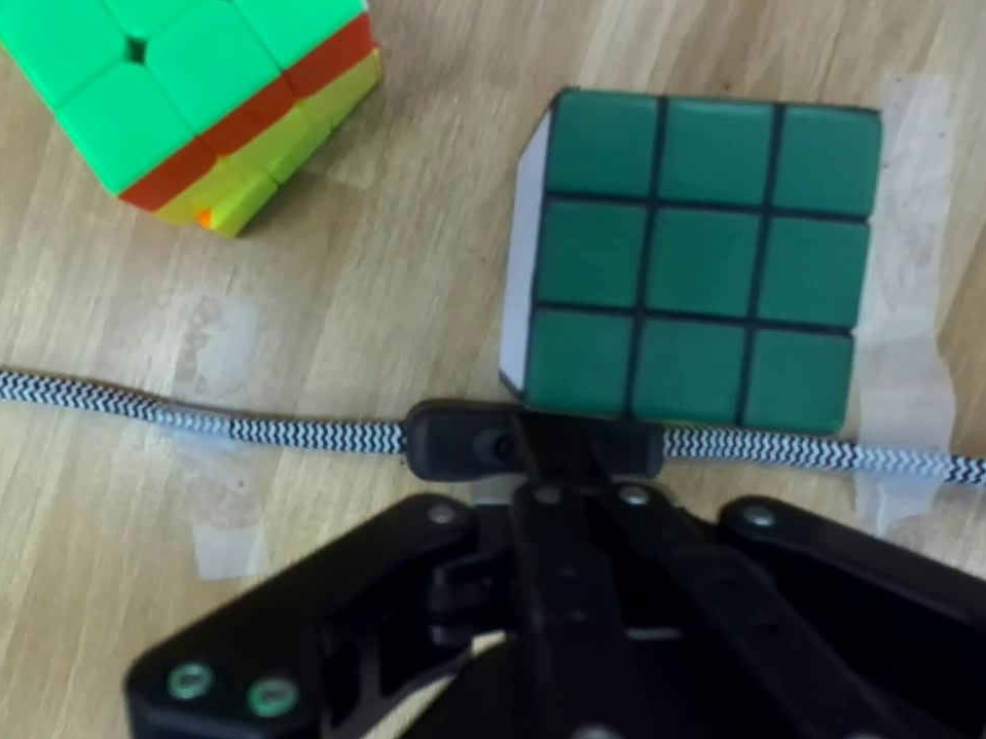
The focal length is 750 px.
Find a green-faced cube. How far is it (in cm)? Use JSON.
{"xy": [687, 260], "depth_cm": 12.5}
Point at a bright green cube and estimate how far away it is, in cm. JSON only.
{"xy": [591, 248], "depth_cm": 12.5}
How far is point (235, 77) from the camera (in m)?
0.126
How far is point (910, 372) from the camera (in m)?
0.182
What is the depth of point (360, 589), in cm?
10.1
